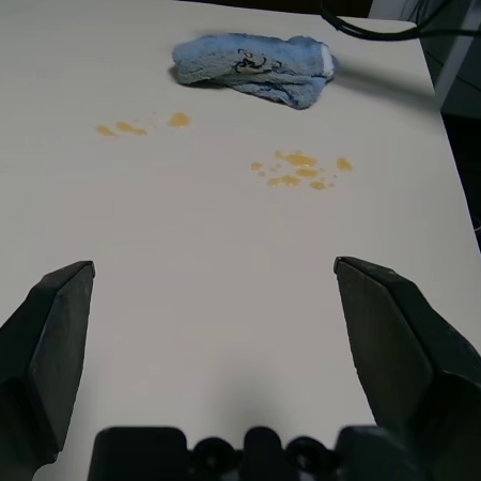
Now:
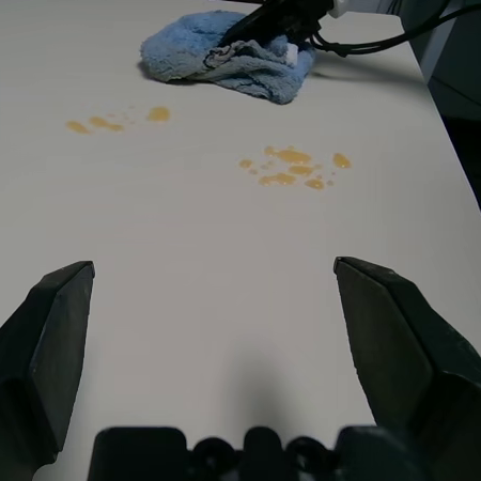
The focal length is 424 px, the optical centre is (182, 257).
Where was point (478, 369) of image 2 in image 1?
on the gripper
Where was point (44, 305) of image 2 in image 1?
on the gripper
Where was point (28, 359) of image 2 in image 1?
on the gripper
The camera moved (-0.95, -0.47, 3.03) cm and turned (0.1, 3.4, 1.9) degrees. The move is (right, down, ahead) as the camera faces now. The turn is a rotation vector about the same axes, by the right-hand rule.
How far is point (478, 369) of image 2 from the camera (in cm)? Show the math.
In image 1: it moves with the camera, so can't triangulate
Estimated depth ~ 7.6 cm
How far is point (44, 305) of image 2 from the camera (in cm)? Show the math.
In image 1: it moves with the camera, so can't triangulate
Estimated depth ~ 9.1 cm
